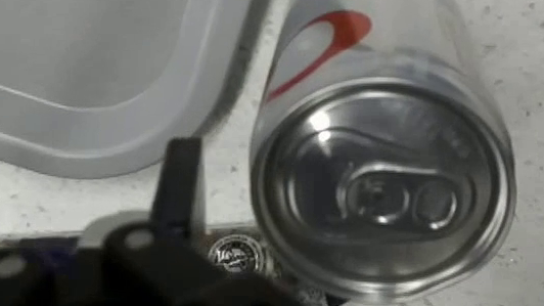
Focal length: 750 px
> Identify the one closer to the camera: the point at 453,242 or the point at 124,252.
point at 124,252
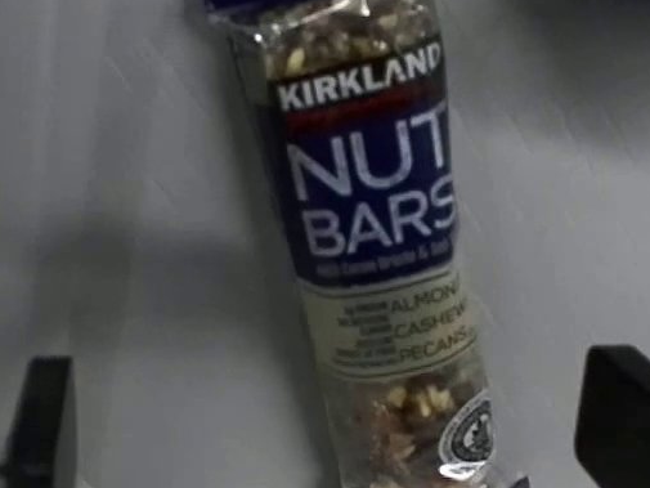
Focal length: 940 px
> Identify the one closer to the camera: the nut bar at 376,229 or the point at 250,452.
nut bar at 376,229
